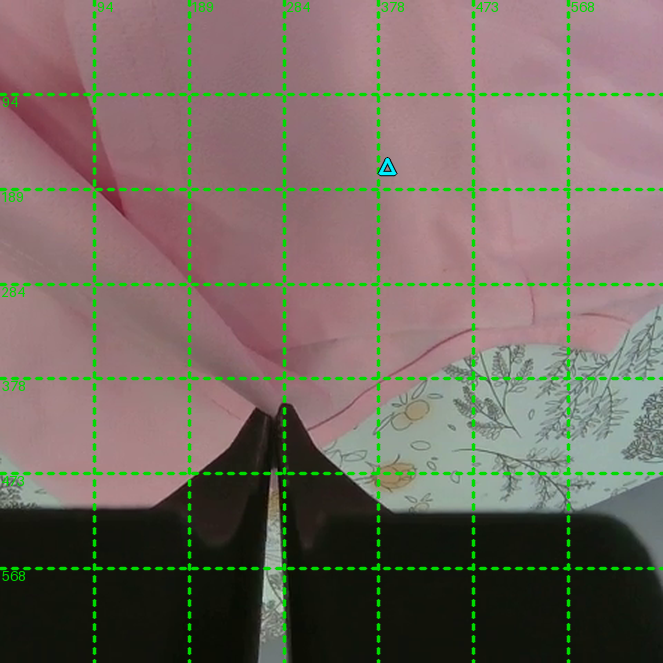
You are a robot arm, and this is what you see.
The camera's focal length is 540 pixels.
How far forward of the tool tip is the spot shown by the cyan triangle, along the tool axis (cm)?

5.8 centimetres

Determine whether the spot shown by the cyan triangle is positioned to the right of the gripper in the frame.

yes

